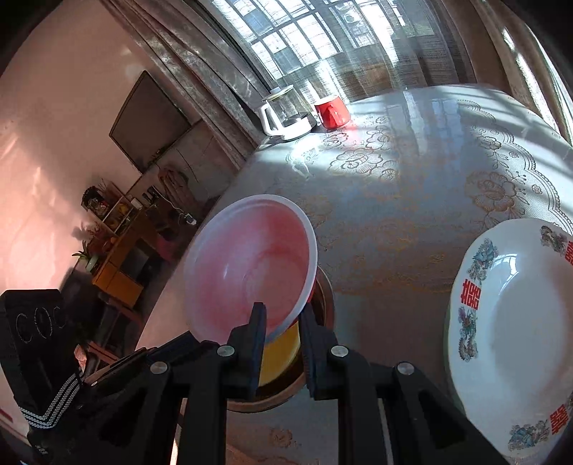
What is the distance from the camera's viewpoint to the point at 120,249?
2.146 m

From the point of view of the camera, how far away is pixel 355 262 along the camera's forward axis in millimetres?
251

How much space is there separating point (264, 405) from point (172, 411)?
0.366ft

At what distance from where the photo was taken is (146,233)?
7.841ft

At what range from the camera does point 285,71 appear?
82.4cm

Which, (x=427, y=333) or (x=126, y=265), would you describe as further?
(x=126, y=265)

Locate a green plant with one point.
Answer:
(85,256)

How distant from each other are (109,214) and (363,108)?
122.01 inches

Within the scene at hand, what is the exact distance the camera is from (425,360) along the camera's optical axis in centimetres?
14.3

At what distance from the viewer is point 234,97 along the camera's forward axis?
2.953 ft

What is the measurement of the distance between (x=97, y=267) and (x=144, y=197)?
3.461ft

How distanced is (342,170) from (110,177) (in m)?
2.972

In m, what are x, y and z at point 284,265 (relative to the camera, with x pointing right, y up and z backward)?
(0.002, -0.012, -0.170)

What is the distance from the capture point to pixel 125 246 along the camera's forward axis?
2.197 m

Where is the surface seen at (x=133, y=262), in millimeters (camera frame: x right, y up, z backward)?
(-2118, -175, -2634)

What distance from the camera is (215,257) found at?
182mm

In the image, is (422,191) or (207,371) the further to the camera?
(422,191)

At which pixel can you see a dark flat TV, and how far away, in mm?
(148, 121), 1297 mm

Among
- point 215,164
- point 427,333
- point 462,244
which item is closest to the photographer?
point 427,333
